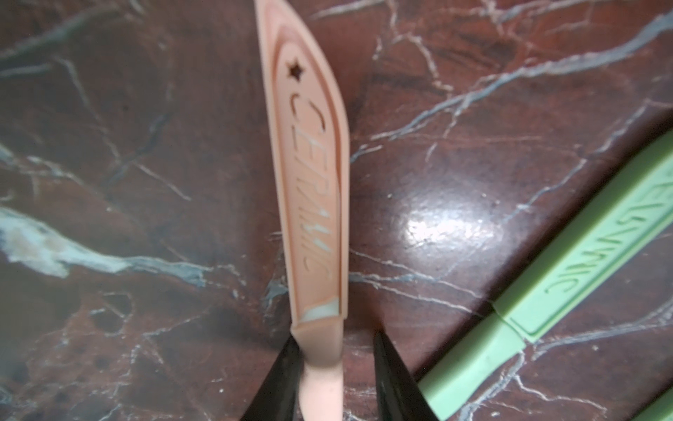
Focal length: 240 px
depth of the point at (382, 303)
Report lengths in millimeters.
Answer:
The point at (382, 303) is at a depth of 87 millimeters.
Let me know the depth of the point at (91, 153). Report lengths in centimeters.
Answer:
The point at (91, 153) sits 6.5 centimeters from the camera.
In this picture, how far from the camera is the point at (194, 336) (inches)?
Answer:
From the viewpoint of this photo, the point at (194, 336) is 3.7 inches away.
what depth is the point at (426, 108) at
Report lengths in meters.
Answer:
The point at (426, 108) has a depth from the camera of 0.060 meters.
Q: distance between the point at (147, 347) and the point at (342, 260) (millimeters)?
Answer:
The vector from the point at (147, 347) to the point at (342, 260) has a length of 92 millimeters.
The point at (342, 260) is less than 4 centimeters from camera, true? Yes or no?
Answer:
no
